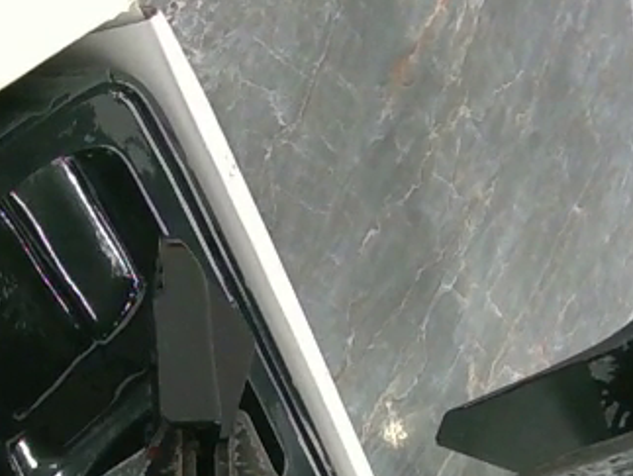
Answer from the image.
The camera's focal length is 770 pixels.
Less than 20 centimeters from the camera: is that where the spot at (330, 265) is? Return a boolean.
False

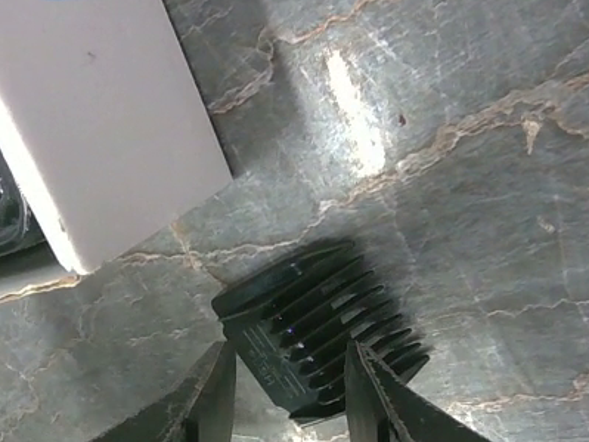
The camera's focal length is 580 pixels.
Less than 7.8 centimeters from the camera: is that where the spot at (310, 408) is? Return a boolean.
False

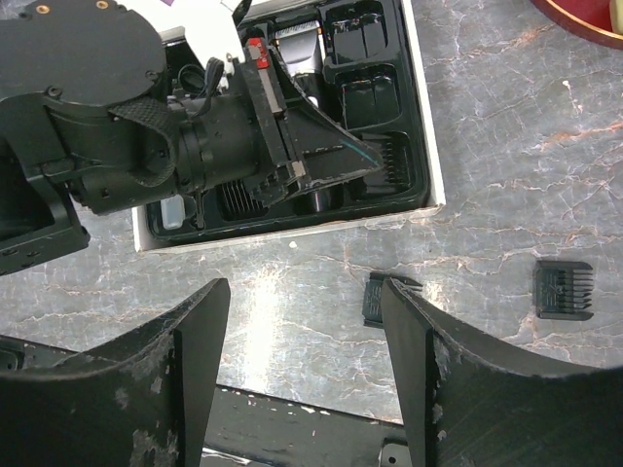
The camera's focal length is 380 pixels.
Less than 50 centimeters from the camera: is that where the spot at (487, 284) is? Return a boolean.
True

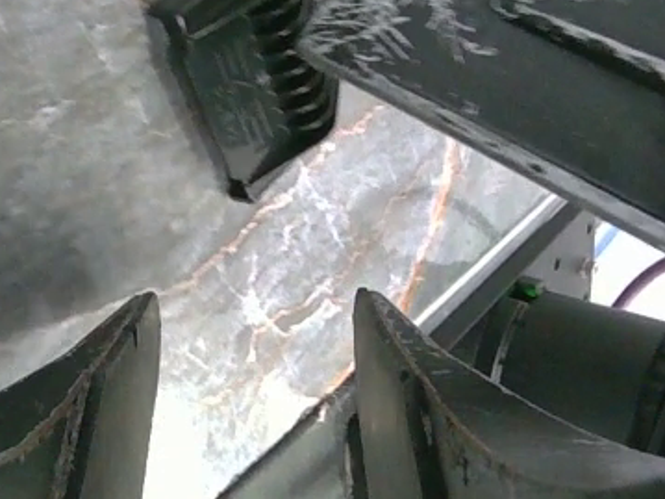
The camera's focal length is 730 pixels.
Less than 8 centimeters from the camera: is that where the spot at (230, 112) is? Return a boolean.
False

